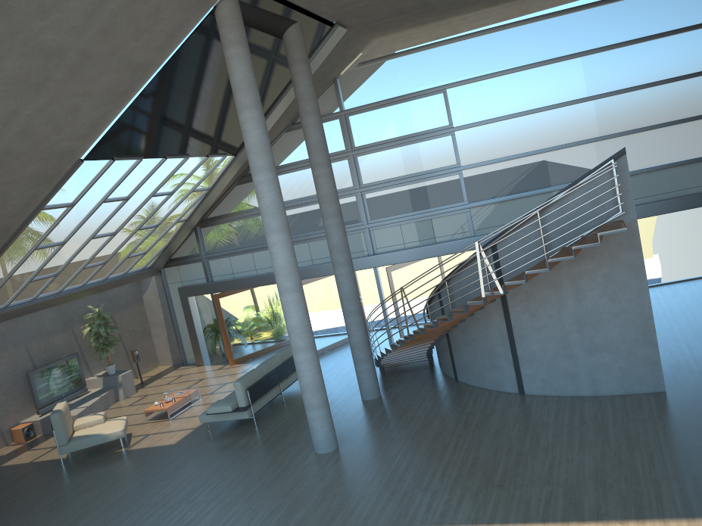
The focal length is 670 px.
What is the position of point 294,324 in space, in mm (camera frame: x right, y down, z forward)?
(-844, 925, 10142)

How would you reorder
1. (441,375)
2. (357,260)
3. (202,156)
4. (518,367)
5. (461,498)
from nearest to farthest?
1. (461,498)
2. (518,367)
3. (441,375)
4. (202,156)
5. (357,260)

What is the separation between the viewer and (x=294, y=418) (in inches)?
486

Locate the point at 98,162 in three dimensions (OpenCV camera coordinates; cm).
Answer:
(-422, -168, 1131)

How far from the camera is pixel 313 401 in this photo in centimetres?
1026

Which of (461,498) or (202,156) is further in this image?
(202,156)

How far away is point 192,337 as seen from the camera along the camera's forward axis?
740 inches

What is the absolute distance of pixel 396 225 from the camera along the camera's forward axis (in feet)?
52.3

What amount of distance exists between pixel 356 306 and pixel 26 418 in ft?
28.2

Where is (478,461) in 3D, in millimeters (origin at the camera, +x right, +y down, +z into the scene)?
(1688, 2632, 8862)

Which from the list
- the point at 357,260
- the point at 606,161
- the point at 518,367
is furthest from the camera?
the point at 357,260

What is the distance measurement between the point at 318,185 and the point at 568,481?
21.9 feet

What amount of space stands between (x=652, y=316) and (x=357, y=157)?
8269mm

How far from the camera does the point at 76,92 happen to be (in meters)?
9.26

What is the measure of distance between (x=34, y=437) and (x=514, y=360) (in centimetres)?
1077

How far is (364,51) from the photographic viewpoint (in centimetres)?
1562

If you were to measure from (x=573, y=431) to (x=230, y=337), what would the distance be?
429 inches

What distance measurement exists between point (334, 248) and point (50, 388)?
8179 millimetres

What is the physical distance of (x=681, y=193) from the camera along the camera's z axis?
1451 centimetres

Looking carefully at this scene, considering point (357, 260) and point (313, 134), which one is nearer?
point (313, 134)

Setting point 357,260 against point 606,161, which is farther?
point 357,260

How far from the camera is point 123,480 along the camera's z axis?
11.1 metres

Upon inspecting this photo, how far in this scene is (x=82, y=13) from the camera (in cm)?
798
